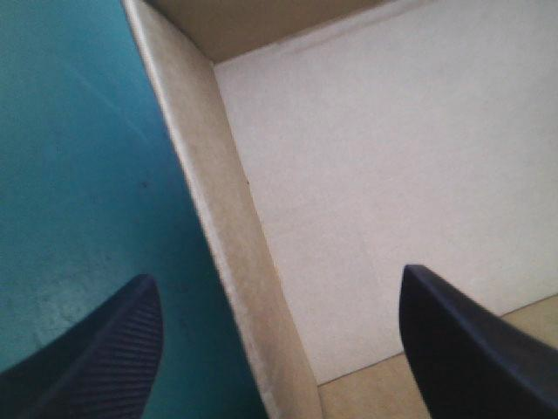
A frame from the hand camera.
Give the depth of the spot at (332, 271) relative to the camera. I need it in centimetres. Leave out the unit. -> 24.1
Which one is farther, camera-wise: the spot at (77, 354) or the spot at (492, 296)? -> spot at (492, 296)
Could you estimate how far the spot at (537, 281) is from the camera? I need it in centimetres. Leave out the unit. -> 24.6
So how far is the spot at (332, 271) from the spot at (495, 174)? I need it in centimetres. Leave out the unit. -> 10.6
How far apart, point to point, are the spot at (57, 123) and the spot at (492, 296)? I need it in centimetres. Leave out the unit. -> 25.9
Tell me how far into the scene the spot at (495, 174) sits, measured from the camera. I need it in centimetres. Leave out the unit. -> 24.3
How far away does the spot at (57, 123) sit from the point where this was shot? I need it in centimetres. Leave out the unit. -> 23.5
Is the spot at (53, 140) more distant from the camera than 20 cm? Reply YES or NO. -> YES
